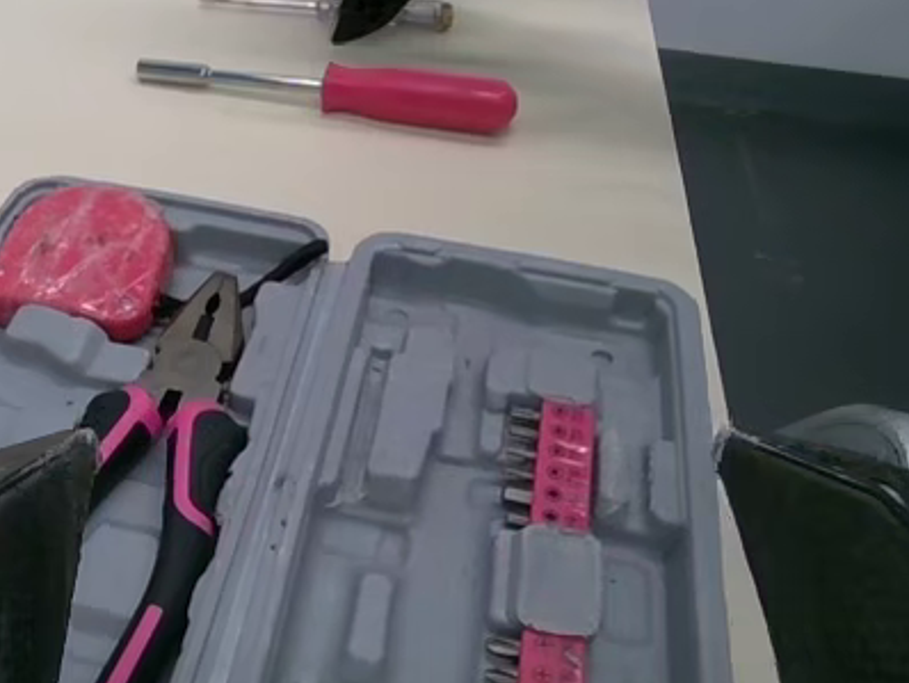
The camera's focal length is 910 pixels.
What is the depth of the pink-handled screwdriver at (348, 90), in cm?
41.8
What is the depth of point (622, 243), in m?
0.356
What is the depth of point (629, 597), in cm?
24.8
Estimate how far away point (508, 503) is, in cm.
25.5
